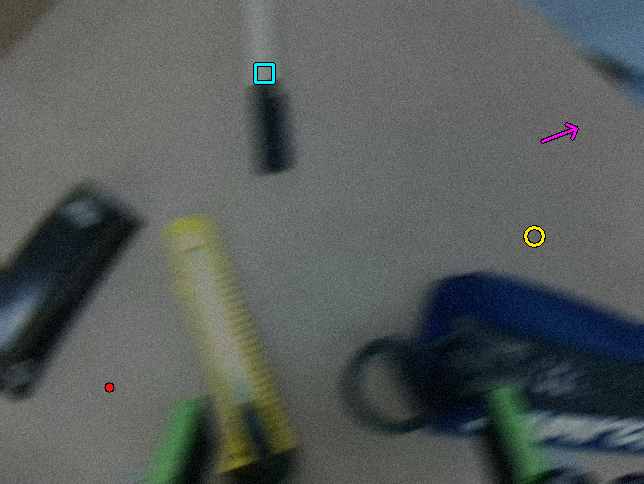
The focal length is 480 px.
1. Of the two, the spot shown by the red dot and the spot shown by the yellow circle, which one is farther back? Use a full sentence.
Between the spot shown by the red dot and the spot shown by the yellow circle, the object deeper in the scene is the spot shown by the yellow circle.
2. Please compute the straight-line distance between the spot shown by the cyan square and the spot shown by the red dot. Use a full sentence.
The segment joining the spot shown by the cyan square and the spot shown by the red dot has a length of 18.8 cm.
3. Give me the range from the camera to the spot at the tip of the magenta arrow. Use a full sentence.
The camera sees the spot at the tip of the magenta arrow at a depth of 28.8 cm.
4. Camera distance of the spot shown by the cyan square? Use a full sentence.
Along the camera's viewing axis, the spot shown by the cyan square is 25.7 cm out.
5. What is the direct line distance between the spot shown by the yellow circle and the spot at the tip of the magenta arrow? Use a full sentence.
The estimated distance from the spot at the tip of the magenta arrow to the spot shown by the yellow circle is 8.9 cm.
